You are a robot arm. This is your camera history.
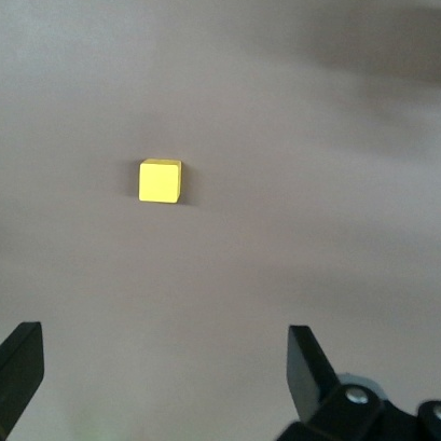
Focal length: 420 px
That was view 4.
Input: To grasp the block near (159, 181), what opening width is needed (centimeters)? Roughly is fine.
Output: 6 centimetres.
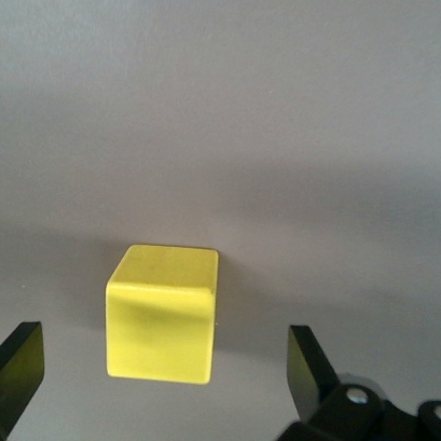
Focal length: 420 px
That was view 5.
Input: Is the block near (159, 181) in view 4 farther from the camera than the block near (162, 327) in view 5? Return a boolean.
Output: True
